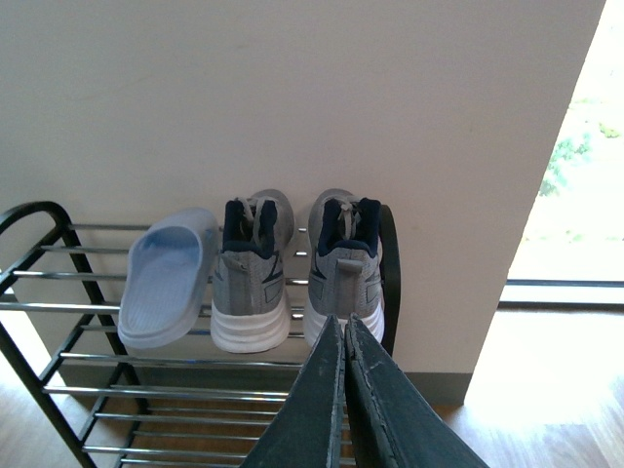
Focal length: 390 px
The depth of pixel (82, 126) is 54.3 centimetres.
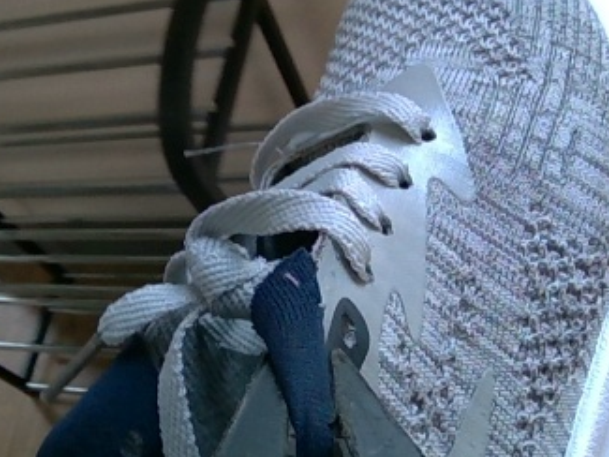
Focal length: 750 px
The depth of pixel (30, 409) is 98.6 centimetres.
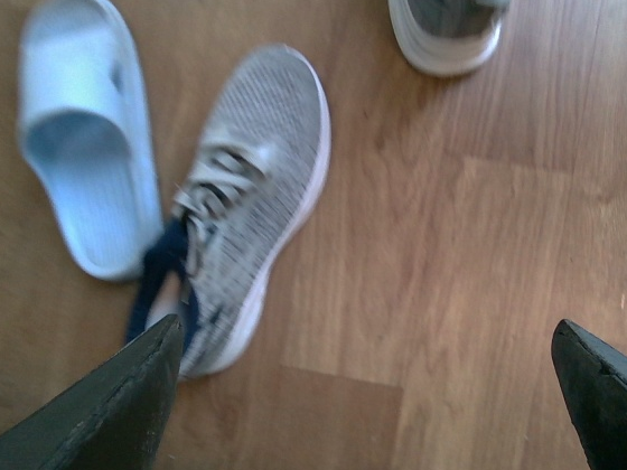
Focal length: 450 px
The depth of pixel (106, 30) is 36.5 centimetres.
